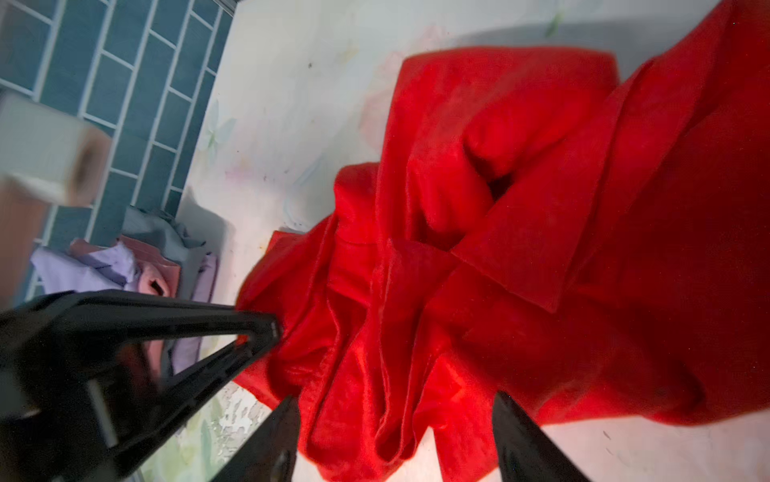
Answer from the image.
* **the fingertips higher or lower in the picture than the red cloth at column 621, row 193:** lower
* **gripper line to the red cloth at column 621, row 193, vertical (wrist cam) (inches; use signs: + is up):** +2.2
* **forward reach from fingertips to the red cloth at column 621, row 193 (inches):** 1.9
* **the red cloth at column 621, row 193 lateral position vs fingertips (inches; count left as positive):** -3.8
